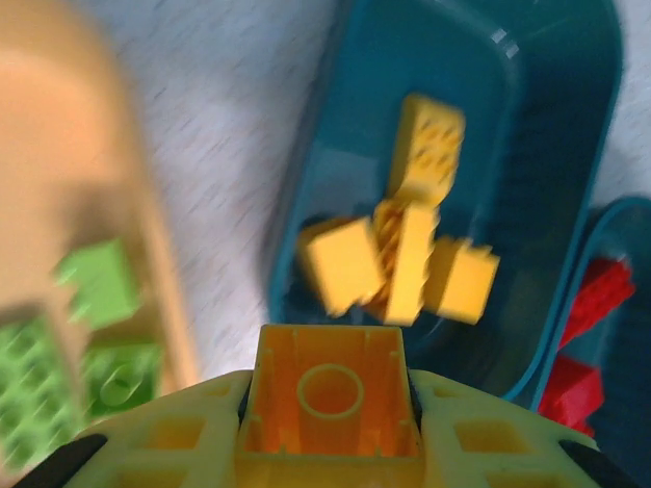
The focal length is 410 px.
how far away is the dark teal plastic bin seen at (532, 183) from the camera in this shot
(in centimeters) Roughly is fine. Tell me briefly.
Roughly 25 centimeters.
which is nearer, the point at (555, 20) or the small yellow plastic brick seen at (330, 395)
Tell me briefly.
the small yellow plastic brick seen at (330, 395)
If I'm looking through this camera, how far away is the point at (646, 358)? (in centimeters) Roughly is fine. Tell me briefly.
Roughly 31 centimeters.
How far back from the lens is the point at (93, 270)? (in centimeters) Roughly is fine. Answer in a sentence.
I'd say 16 centimeters.
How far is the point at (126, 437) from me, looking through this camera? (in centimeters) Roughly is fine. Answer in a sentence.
I'd estimate 6 centimeters.
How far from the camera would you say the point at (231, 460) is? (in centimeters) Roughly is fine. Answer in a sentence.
Its depth is about 6 centimeters.
